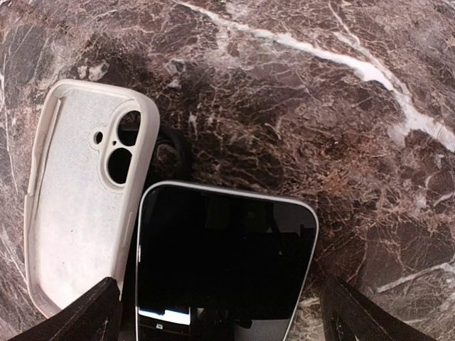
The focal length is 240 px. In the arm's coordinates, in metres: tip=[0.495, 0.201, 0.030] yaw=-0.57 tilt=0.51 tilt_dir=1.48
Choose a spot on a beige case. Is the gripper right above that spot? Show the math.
Beige case: pixel (79, 214)
Spot straight below the gripper: (221, 294)
Gap right in the image ≈ -0.073 m
Gap up in the image ≈ 0.030 m
Image right, in the arm's axes = (cos(yaw), sin(yaw)) = (cos(-0.57), sin(-0.57)) = (0.842, -0.540)
Image up, in the arm's axes = (-sin(yaw), cos(yaw)) = (0.540, 0.842)
Move = gap right * image right + gap up * image up = -0.073 * (0.842, -0.540) + 0.030 * (0.540, 0.842) = (-0.045, 0.065) m
Goal = tip + move = (0.495, 0.201) + (-0.045, 0.065) = (0.450, 0.266) m
Distance to move = sqrt((-0.045)^2 + 0.065^2) = 0.079 m
Lined up (within 0.02 m)? 0.079 >= 0.02, so no
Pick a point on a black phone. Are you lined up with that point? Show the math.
Black phone: pixel (225, 255)
Spot straight below the gripper: (221, 294)
Gap right in the image ≈ 0.002 m
Gap up in the image ≈ 0.019 m
Image right, in the arm's axes = (cos(yaw), sin(yaw)) = (cos(-0.57), sin(-0.57)) = (0.842, -0.540)
Image up, in the arm's axes = (-sin(yaw), cos(yaw)) = (0.540, 0.842)
Move = gap right * image right + gap up * image up = 0.002 * (0.842, -0.540) + 0.019 * (0.540, 0.842) = (0.012, 0.015) m
Goal = tip + move = (0.495, 0.201) + (0.012, 0.015) = (0.507, 0.216) m
Distance to move = sqrt(0.012^2 + 0.015^2) = 0.019 m
Lined up (within 0.02 m)? 0.019 < 0.02, so yes
